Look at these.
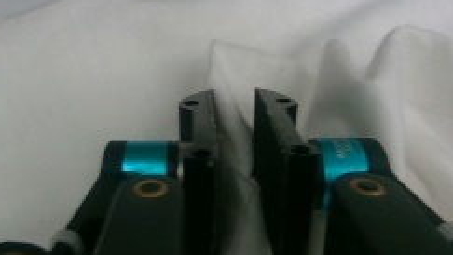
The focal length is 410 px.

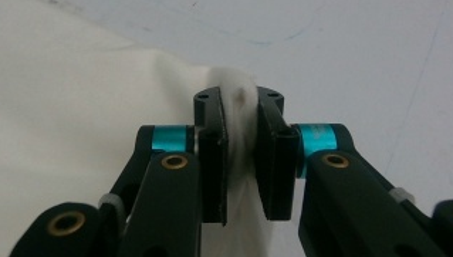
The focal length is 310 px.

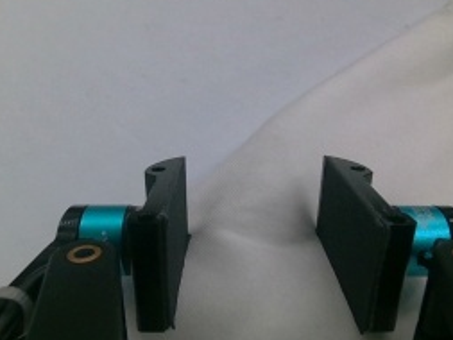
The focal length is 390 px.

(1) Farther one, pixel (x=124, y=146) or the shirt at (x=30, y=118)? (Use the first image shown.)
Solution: The shirt at (x=30, y=118) is further.
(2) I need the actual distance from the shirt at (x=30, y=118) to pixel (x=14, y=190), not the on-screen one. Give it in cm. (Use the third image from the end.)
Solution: The distance is about 2.2 cm.
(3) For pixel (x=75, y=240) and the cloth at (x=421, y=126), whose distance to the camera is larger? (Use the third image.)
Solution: The cloth at (x=421, y=126) is deeper.
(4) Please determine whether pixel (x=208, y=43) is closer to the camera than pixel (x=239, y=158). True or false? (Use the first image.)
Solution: false
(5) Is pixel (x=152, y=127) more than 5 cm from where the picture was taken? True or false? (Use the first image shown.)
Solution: true
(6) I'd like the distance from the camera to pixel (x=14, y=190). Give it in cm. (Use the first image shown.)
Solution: Approximately 10.1 cm.
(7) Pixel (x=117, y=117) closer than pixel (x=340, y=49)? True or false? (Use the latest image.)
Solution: true
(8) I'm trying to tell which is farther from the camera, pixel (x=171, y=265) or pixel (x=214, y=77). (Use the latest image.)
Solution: Pixel (x=214, y=77), by depth.
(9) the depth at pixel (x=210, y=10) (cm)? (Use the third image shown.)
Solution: The camera is 20.0 cm from pixel (x=210, y=10).
